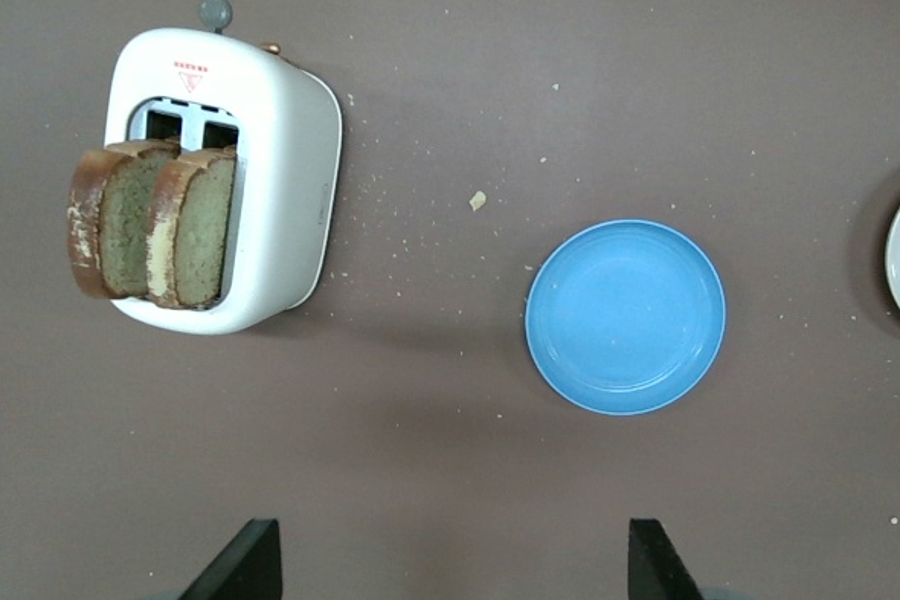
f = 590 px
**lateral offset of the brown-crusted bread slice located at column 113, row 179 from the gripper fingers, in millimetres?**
left by 227 millimetres

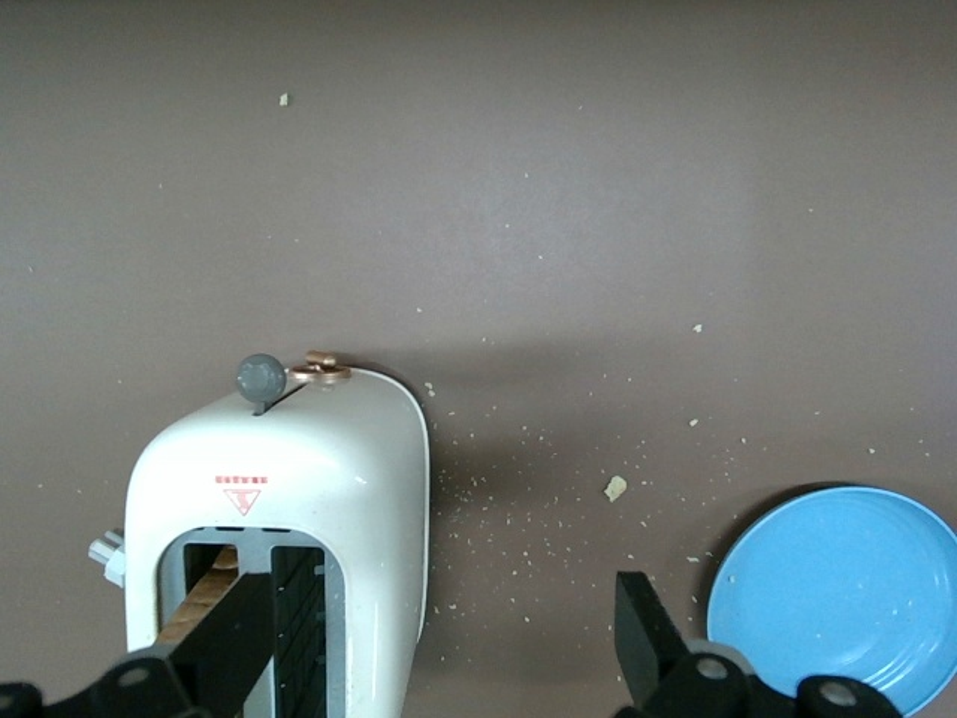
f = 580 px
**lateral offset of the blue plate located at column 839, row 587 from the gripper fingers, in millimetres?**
right by 283 millimetres

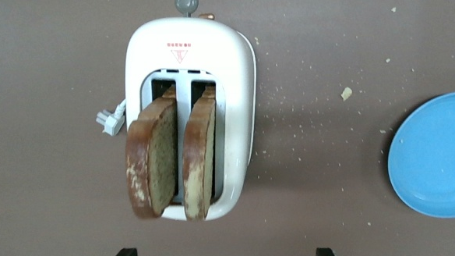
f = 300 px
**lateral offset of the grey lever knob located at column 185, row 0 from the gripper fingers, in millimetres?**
left by 50 millimetres

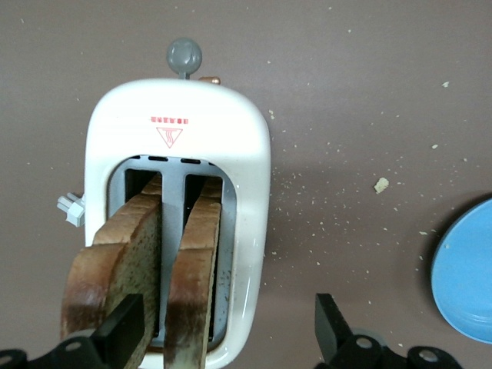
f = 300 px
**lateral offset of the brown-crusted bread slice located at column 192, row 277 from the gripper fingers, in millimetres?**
left by 16 millimetres

